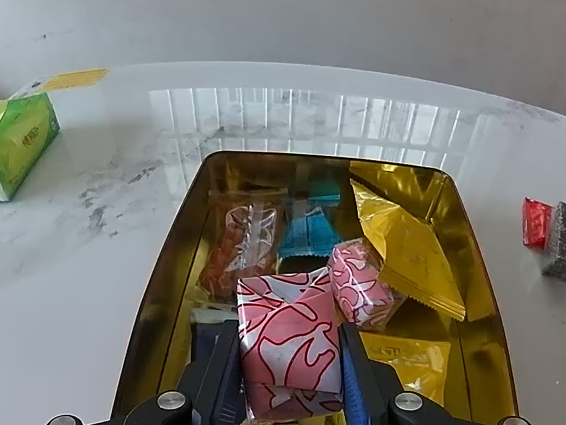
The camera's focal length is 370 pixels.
<question>How wide do my fingers need to spread to hold the pink-and-white package at 287,315? Use a full sentence.</question>
<answer>The width of the pink-and-white package at 287,315 is 2.8 cm.</answer>
